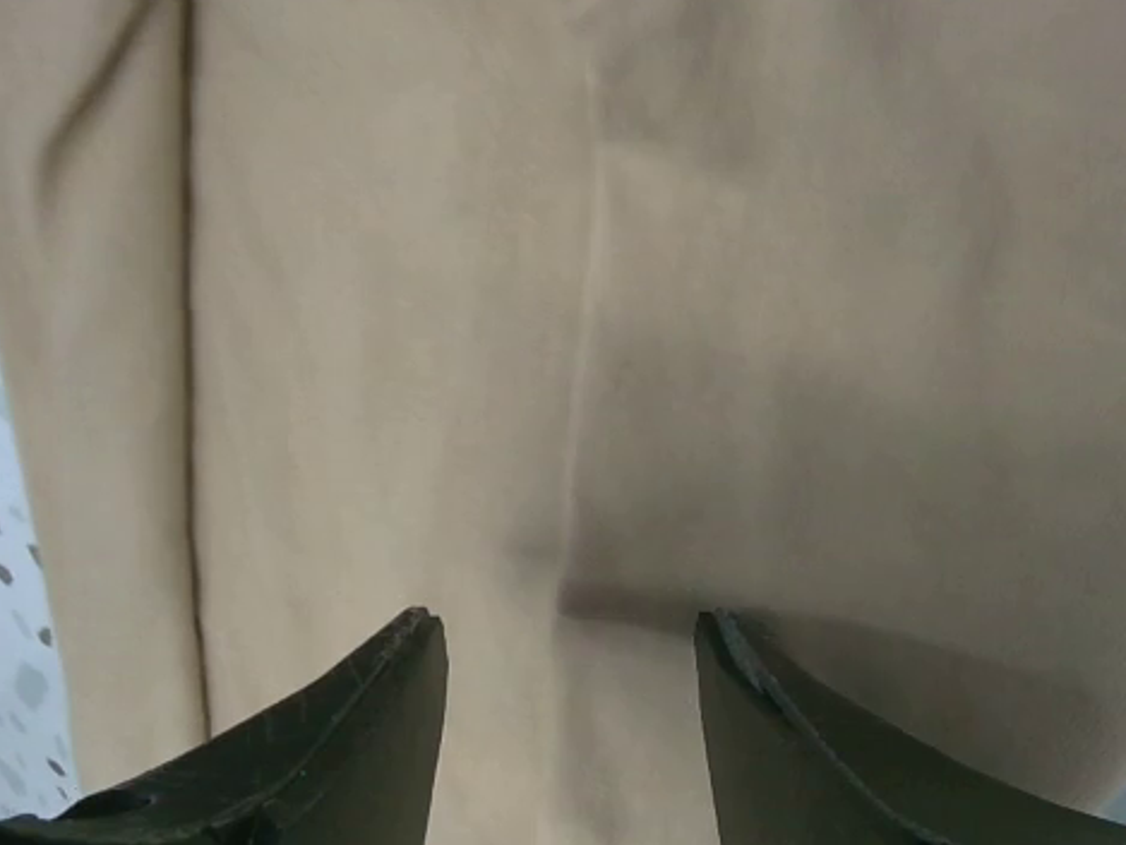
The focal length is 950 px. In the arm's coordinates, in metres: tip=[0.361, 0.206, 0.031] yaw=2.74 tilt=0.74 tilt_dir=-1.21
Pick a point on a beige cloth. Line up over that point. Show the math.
Beige cloth: pixel (841, 279)
Where the gripper would land: (615, 594)
Error right in the image ~ 0.035 m
Error up in the image ~ 0.056 m
Image right, in the arm's axes = (cos(yaw), sin(yaw)) = (cos(2.74), sin(2.74)) = (-0.920, 0.391)
Image up, in the arm's axes = (-sin(yaw), cos(yaw)) = (-0.391, -0.920)
Move = error right * image right + error up * image up = 0.035 * (-0.920, 0.391) + 0.056 * (-0.391, -0.920) = (-0.054, -0.038) m
Target = tip + move = (0.361, 0.206) + (-0.054, -0.038) = (0.307, 0.168) m
Length of the move = sqrt((-0.054)**2 + (-0.038)**2) = 0.066 m
Lined up already (within 0.02 m)? 0.066 >= 0.02, so no
